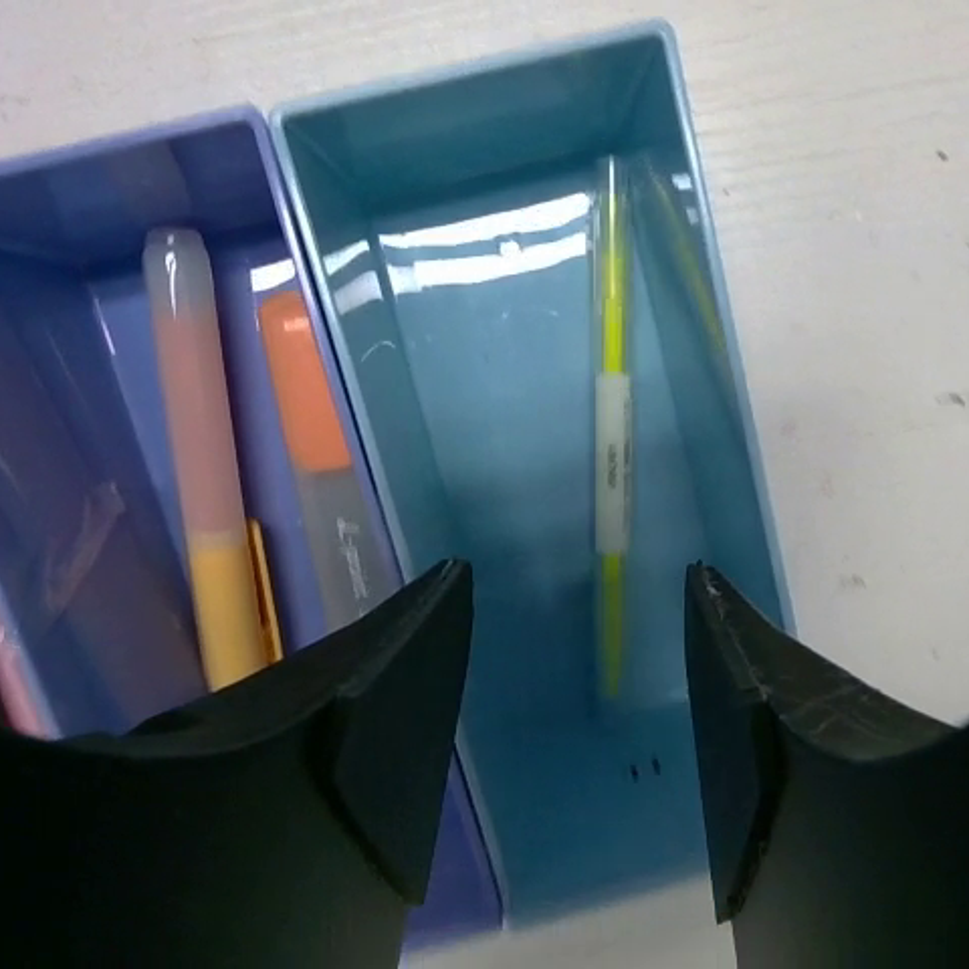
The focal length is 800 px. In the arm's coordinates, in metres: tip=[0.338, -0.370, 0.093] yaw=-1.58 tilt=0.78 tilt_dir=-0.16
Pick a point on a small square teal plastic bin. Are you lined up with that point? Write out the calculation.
Small square teal plastic bin: pixel (487, 505)
Where the gripper would land, going straight down: (547, 520)
Gap right in the picture ≈ -0.017 m
Gap up in the picture ≈ 0.005 m
Picture right, in the arm's axes = (cos(yaw), sin(yaw)) = (cos(-1.58), sin(-1.58)) = (-0.009, -1.000)
Picture up, in the arm's axes = (-sin(yaw), cos(yaw)) = (1.000, -0.009)
Move = gap right × picture right + gap up × picture up = -0.017 × (-0.009, -1.000) + 0.005 × (1.000, -0.009) = (0.005, 0.017) m
Target = tip + move = (0.338, -0.370) + (0.005, 0.017) = (0.343, -0.353) m
Distance to move = √(0.005² + 0.017²) = 0.018 m
Lined up (within 0.02 m)? 0.018 < 0.02, so yes
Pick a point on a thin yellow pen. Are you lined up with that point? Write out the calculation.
Thin yellow pen: pixel (610, 465)
Where the gripper would land, going straight down: (547, 520)
Gap right in the picture ≈ 0.017 m
Gap up in the picture ≈ 0.016 m
Picture right, in the arm's axes = (cos(yaw), sin(yaw)) = (cos(-1.58), sin(-1.58)) = (-0.009, -1.000)
Picture up, in the arm's axes = (-sin(yaw), cos(yaw)) = (1.000, -0.009)
Move = gap right × picture right + gap up × picture up = 0.017 × (-0.009, -1.000) + 0.016 × (1.000, -0.009) = (0.016, -0.017) m
Target = tip + move = (0.338, -0.370) + (0.016, -0.017) = (0.354, -0.387) m
Distance to move = √(0.016² + (-0.017)²) = 0.023 m
Lined up (within 0.02 m)? 0.023 ≥ 0.02, so no
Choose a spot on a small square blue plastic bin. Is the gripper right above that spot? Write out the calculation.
Small square blue plastic bin: pixel (93, 223)
Where the gripper would land, going straight down: (547, 520)
Gap right in the picture ≈ -0.100 m
Gap up in the picture ≈ 0.072 m
Picture right, in the arm's axes = (cos(yaw), sin(yaw)) = (cos(-1.58), sin(-1.58)) = (-0.009, -1.000)
Picture up, in the arm's axes = (-sin(yaw), cos(yaw)) = (1.000, -0.009)
Move = gap right × picture right + gap up × picture up = -0.100 × (-0.009, -1.000) + 0.072 × (1.000, -0.009) = (0.073, 0.099) m
Target = tip + move = (0.338, -0.370) + (0.073, 0.099) = (0.411, -0.271) m
Distance to move = √(0.073² + 0.099²) = 0.123 m
Lined up (within 0.02 m)? 0.123 ≥ 0.02, so no
